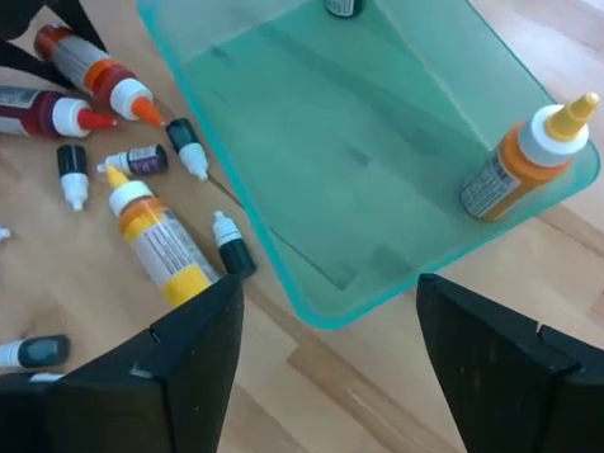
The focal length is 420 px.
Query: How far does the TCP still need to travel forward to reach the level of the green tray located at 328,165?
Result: 200 millimetres.
